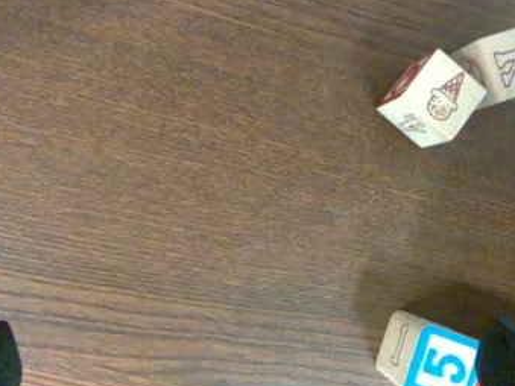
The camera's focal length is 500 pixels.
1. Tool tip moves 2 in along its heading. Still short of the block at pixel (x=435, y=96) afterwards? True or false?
true
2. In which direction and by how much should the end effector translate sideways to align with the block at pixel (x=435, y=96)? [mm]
right 81 mm
